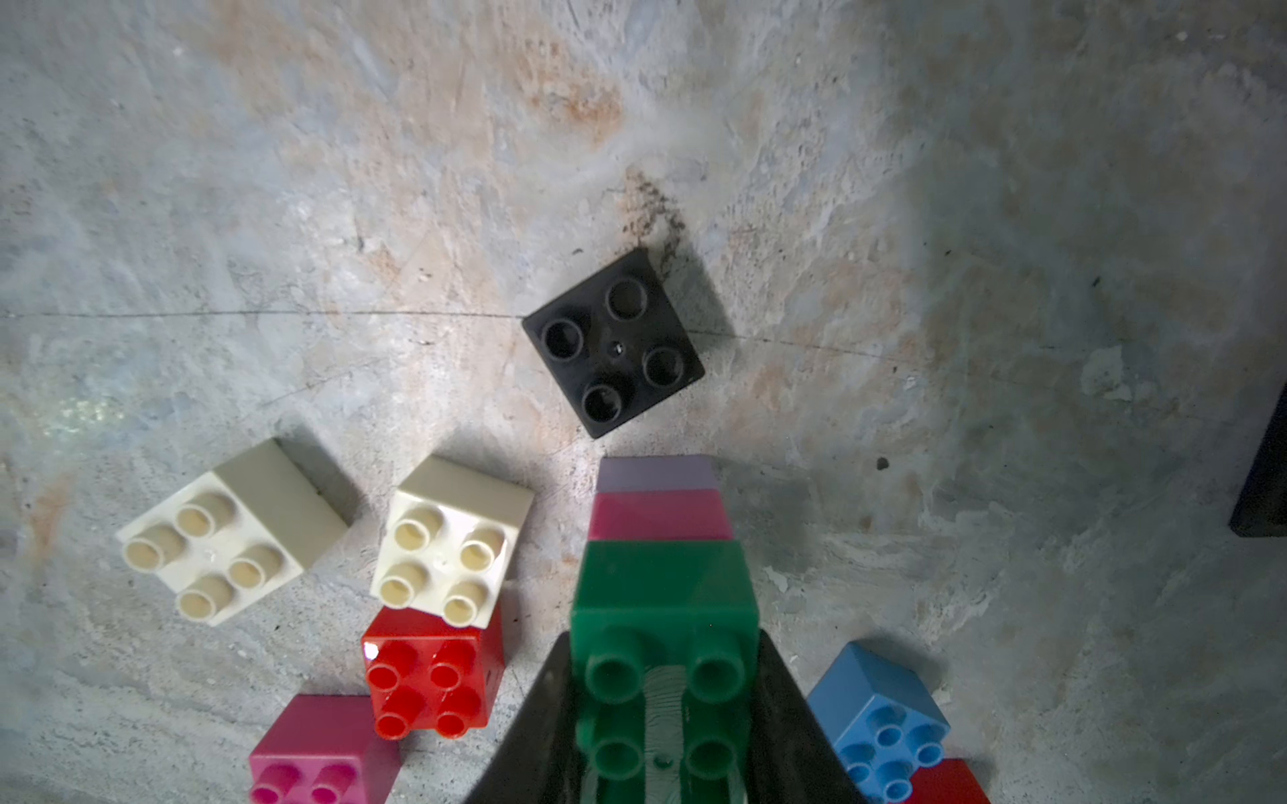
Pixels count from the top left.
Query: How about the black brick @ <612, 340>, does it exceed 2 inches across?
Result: no
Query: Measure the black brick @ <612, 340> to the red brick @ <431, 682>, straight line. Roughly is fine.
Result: Approximately 4 inches.
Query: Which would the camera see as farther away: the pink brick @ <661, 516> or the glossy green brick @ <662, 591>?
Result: My answer is the pink brick.
